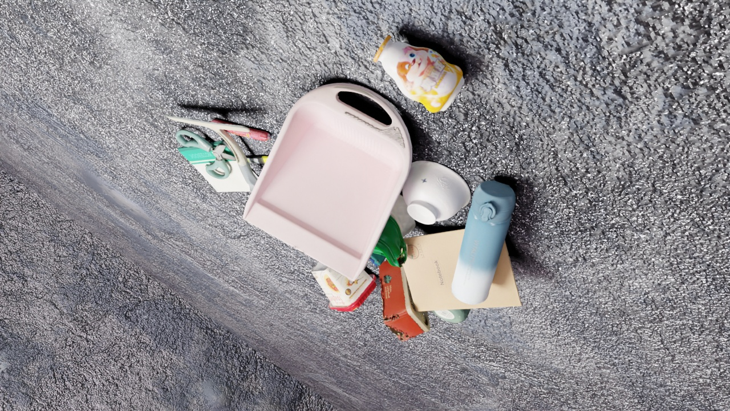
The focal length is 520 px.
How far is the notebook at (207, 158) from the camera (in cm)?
120.5
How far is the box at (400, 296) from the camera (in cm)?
107.8
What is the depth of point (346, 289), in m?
1.219
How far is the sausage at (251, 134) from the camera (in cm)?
101.1
